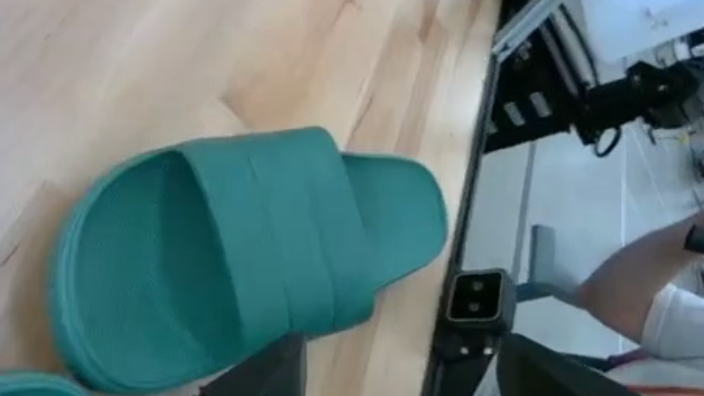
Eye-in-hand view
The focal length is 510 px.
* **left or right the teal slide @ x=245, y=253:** left
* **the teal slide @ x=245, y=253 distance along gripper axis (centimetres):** 10
